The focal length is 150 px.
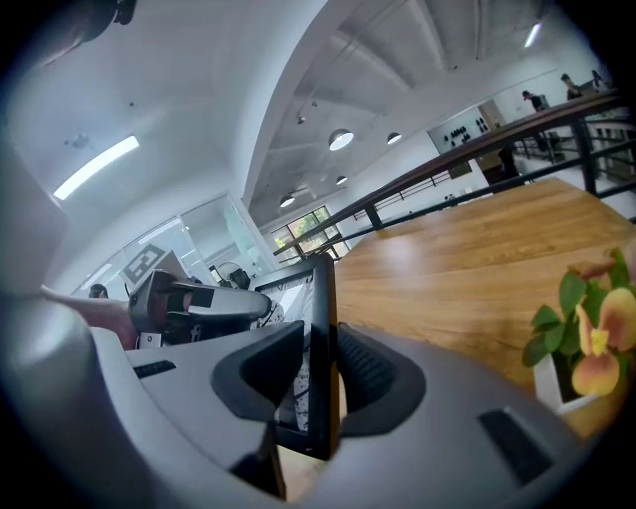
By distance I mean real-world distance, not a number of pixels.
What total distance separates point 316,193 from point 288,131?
276.4cm

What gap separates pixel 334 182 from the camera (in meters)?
5.93

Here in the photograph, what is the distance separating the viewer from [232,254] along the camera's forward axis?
12.628 ft

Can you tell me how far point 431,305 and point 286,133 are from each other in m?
4.03

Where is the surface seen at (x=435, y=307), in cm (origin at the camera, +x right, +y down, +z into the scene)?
(20.5, 9.4, 21.7)

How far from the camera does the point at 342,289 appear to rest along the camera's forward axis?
1.576ft

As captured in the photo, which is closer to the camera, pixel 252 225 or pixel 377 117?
pixel 252 225

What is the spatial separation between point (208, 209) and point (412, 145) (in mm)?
6222

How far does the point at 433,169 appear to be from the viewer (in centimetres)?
54.8

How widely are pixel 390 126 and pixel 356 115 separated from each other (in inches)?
55.84

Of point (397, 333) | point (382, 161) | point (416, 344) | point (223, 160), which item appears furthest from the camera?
point (382, 161)

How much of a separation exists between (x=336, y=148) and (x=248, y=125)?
1.77 meters

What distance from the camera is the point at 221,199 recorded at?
2282 millimetres

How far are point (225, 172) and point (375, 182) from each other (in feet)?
18.15

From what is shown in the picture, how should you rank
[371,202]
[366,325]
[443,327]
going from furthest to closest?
1. [371,202]
2. [366,325]
3. [443,327]

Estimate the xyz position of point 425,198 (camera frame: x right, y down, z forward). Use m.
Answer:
(3.830, -1.979, 4.489)

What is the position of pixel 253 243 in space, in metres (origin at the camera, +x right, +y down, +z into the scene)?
(-1.150, -0.192, 2.567)

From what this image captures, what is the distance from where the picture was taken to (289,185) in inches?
203.23

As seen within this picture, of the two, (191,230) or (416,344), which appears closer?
(416,344)

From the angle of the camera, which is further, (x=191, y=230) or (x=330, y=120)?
(x=330, y=120)

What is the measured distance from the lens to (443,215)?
498 mm

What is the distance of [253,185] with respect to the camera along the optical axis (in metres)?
2.24

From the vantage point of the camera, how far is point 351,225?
686.8 centimetres
